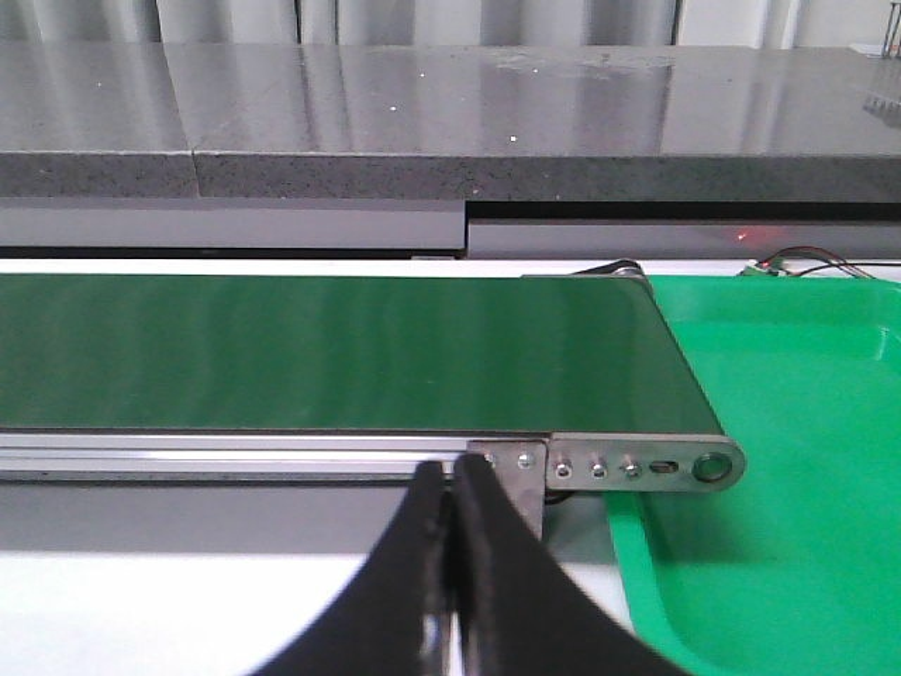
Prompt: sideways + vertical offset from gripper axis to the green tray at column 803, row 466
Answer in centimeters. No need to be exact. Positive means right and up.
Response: [19, -13]

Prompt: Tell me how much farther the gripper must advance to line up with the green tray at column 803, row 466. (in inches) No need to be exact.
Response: 9

